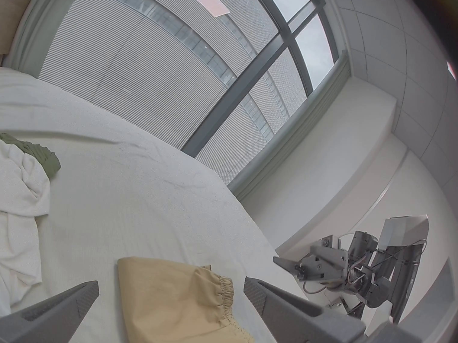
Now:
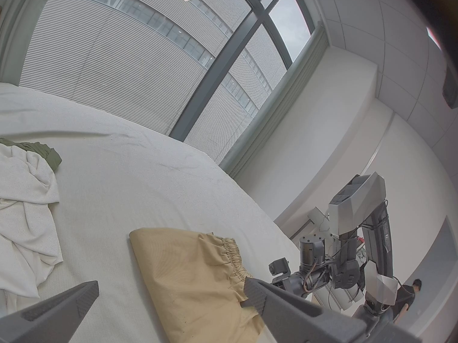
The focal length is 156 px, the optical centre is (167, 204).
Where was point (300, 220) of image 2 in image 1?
[302, 251]
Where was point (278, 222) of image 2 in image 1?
[279, 250]
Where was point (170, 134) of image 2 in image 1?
[182, 148]
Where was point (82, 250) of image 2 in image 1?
[63, 272]
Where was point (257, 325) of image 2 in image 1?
out of view
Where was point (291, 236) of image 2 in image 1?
[291, 267]
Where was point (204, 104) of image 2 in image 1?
[221, 122]
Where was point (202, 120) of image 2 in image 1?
[216, 138]
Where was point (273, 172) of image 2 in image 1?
[281, 199]
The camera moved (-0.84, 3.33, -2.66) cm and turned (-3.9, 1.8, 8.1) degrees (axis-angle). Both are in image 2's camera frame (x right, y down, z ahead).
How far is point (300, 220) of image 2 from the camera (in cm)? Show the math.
Match in image 1: (302, 251)
Lens distortion: too large to triangulate
Estimated depth ≈ 189.3 cm
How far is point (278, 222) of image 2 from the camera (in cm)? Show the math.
Match in image 1: (279, 250)
Lens distortion: too large to triangulate
Estimated depth ≈ 183.8 cm
